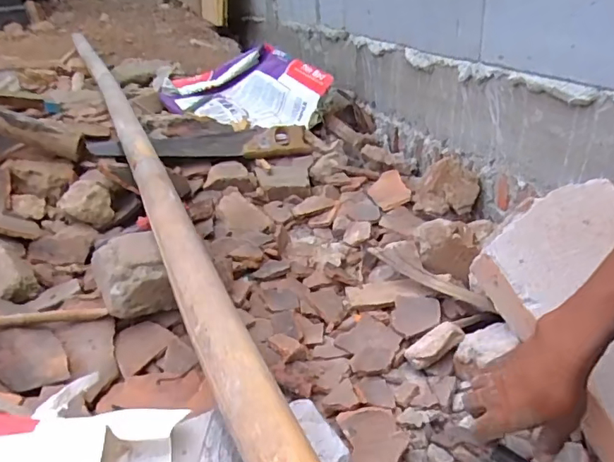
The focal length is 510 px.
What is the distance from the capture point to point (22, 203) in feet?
3.281

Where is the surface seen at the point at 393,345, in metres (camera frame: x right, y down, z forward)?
(0.122, 0.161, 0.712)

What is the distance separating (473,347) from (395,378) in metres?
0.108

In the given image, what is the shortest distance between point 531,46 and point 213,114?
88.7 cm

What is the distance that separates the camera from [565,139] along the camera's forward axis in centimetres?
82.8

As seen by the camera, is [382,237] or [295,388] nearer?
[295,388]

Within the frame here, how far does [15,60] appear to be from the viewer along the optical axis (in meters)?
1.909

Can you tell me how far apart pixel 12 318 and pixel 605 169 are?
0.877m

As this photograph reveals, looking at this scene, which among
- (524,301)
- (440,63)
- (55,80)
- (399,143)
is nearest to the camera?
(524,301)

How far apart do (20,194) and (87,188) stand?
6.65 inches

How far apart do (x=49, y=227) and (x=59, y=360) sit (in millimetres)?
430

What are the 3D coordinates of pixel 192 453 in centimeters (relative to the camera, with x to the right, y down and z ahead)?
(-11.3, 21.9, 49.8)

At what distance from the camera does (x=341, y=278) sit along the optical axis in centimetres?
84.1

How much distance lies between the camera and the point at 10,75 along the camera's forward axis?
1.690 meters

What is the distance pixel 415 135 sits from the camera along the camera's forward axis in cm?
125.6

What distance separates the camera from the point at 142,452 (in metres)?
0.501

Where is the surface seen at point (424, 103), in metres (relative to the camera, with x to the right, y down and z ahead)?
(0.277, -0.300, 1.190)

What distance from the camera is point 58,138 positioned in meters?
1.015

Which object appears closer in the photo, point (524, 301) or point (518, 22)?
point (524, 301)

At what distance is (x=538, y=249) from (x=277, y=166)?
683mm

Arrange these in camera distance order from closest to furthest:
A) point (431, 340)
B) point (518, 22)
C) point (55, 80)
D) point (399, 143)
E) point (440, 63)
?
point (431, 340) < point (518, 22) < point (440, 63) < point (399, 143) < point (55, 80)

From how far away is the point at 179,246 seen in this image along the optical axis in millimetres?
636

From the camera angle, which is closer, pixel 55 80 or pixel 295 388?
pixel 295 388
